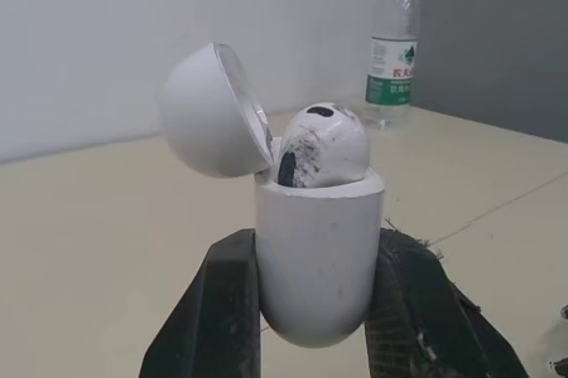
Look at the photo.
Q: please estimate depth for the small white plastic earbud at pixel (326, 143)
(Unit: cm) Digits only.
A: 7.4
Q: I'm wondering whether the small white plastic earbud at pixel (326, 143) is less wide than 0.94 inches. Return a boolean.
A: True
